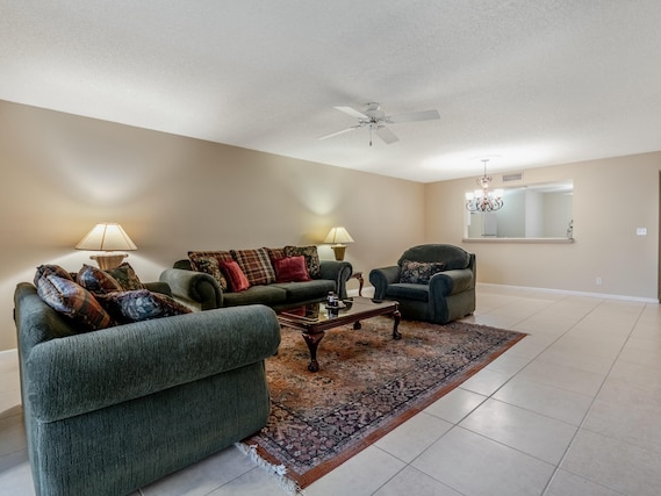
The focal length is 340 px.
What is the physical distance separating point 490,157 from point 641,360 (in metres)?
3.56

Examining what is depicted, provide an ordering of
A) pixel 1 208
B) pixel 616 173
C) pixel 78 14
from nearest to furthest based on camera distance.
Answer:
pixel 78 14, pixel 1 208, pixel 616 173

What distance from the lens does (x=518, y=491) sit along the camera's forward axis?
4.78ft

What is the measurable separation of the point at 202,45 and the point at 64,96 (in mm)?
1736

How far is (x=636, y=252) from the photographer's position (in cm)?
542

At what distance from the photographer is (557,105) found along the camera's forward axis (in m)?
3.38

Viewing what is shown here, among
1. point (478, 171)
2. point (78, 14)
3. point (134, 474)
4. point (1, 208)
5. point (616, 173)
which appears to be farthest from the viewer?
point (478, 171)

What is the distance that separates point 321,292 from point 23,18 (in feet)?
11.6

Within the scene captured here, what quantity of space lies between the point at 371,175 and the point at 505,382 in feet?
16.2

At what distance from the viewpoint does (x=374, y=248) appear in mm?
6885

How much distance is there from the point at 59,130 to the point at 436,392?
167 inches

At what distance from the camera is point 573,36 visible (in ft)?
7.36

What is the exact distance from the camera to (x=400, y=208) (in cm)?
744

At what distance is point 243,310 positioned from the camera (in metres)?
1.73

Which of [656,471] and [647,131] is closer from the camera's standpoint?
[656,471]

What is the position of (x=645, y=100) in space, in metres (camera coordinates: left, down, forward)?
(-3.02, -1.41, 3.27)

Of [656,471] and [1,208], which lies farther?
[1,208]

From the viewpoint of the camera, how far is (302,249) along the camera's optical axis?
508cm

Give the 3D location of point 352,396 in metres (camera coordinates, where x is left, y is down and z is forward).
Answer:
(-0.15, 1.00, 2.30)

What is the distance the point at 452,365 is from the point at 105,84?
3724mm

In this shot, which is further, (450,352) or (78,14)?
(450,352)

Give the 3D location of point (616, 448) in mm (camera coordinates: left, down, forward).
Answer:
(-1447, 1017, 1727)

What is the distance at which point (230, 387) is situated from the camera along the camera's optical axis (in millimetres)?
1691
